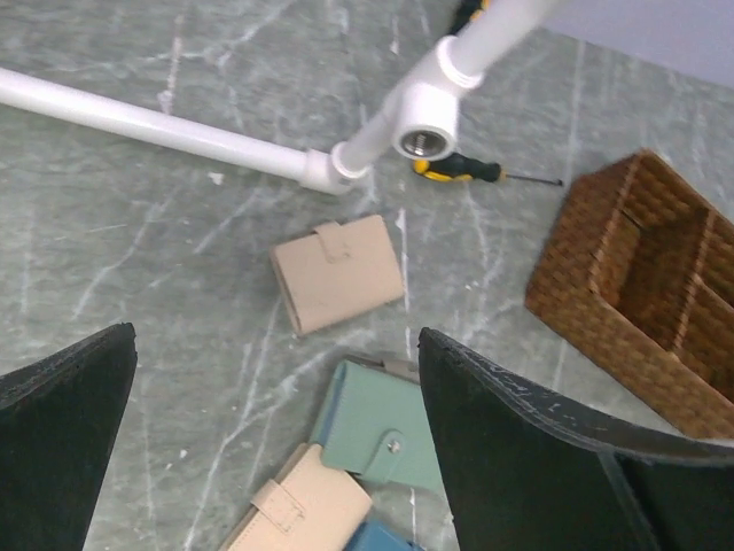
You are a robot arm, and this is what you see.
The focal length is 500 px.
If someone wants to set a spoon beside the blue wallet seen at (x=372, y=528) on the same side as the gripper, which side, left or right, in the camera's view should they use?
1. right
2. left
2. left
If y counts upward from the bottom of the image, does max(y of the tan wallet seen at (x=337, y=269), y of the blue wallet seen at (x=372, y=528)) equal the y of the tan wallet seen at (x=337, y=269)?
1. no
2. yes
2. yes
Taking rightward in the camera view as positive, is the sideways position of the blue wallet seen at (x=372, y=528) minus that of the gripper negative or positive?
1. negative
2. positive
2. positive
